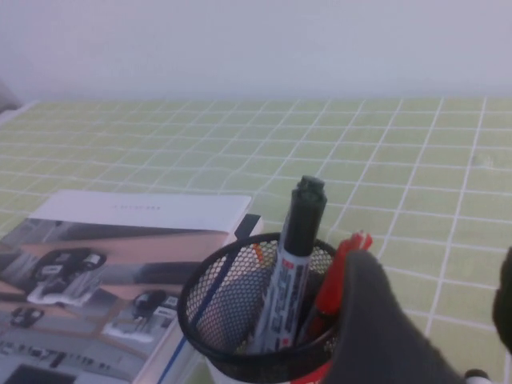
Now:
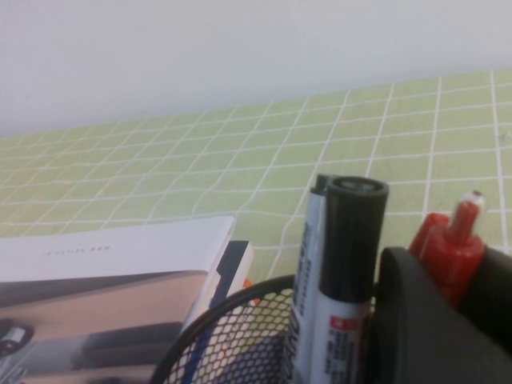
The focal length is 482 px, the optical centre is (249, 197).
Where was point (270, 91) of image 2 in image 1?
[299, 91]
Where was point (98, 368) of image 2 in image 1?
[151, 284]
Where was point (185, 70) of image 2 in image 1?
[228, 63]
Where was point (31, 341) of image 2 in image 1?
[105, 263]
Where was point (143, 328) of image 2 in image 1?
[181, 263]
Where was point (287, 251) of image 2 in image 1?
hidden
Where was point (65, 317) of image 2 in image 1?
[128, 251]
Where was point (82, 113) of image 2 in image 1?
[135, 88]
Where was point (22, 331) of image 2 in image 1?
[98, 257]
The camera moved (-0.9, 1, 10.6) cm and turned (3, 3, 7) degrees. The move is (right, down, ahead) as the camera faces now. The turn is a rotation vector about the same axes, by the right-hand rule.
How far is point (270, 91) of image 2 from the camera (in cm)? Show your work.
Same point in image 1: (299, 91)
Lens distortion: small
Corrected for the turn = (299, 91) rotated by (-3, -3, -7) degrees = (262, 114)
Disparity in y = 114 - 91 = 23 px
Pixels from centre = 114 - 197 = -83 px
Depth = (focal length * move down - pixels from centre * move ahead) / disparity = (482 * 1 - (-83) * 10.6) / 23 = (482 - (-879.8)) / 23 = 1361.8 / 23 = 59.2 cm
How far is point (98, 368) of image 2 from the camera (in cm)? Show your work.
Same point in image 1: (151, 284)
Lens distortion: small
Corrected for the turn = (151, 284) rotated by (-3, -3, -7) degrees = (136, 325)
Disparity in y = 325 - 368 = -43 px
Pixels from centre = 325 - 197 = 128 px
Depth = (focal length * move down - pixels from centre * move ahead) / disparity = (482 * 1 - 128 * 10.6) / (-43) = (482 - 1356.8) / (-43) = -874.8 / (-43) = 20.3 cm
